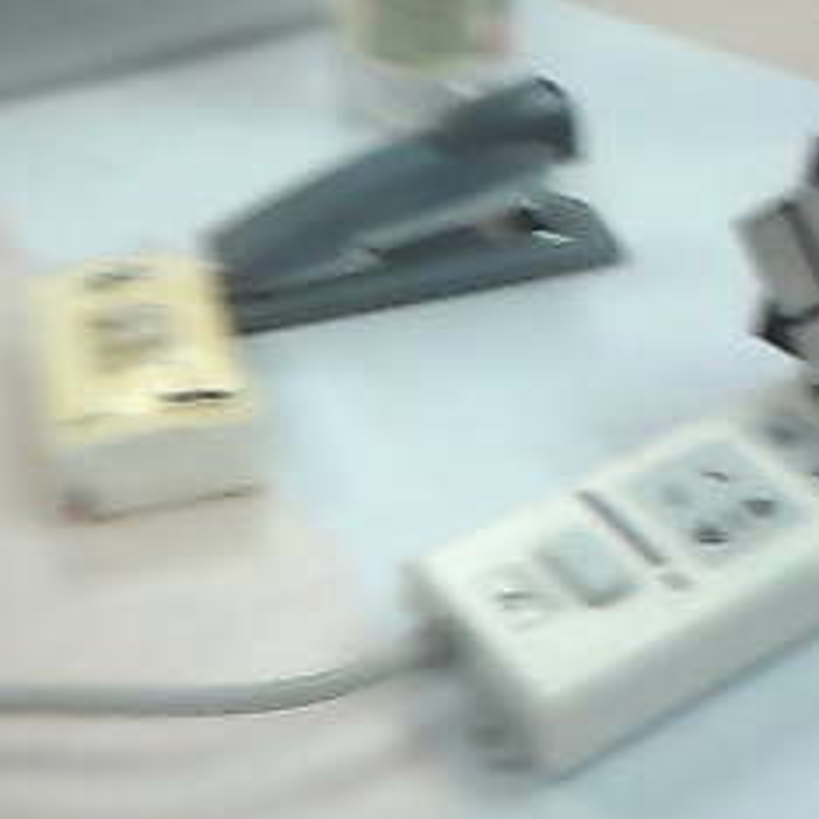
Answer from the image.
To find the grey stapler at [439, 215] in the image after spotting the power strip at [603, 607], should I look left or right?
left
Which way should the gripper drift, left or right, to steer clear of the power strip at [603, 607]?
left
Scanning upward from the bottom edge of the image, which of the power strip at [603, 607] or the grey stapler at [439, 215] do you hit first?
the power strip
